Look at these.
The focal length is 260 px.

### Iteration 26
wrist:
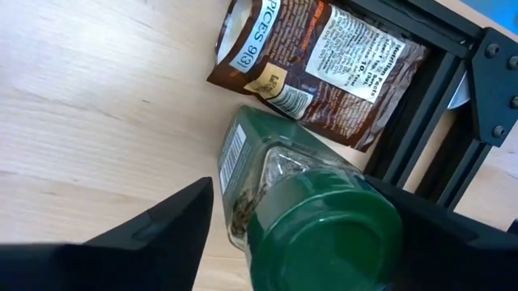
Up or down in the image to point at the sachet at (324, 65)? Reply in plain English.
For the jaws to point directly at the sachet at (324, 65), the camera frame direction is up.

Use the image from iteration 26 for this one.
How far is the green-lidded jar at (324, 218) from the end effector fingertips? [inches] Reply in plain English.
The distance from the fingertips to the green-lidded jar at (324, 218) is 1.8 inches.


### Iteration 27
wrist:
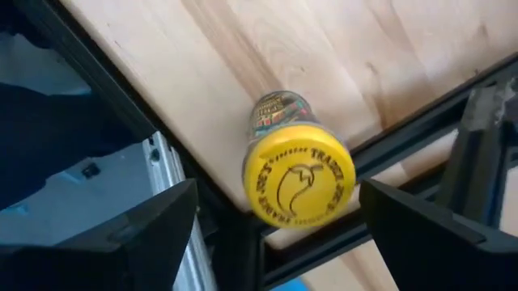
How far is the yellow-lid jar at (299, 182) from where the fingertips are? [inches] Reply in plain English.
The yellow-lid jar at (299, 182) sits 0.3 inches from the gripper's fingertips.

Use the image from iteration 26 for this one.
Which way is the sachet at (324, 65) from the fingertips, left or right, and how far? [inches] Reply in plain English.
To be in line with the sachet at (324, 65), the fingertips should slide 1.1 inches right.

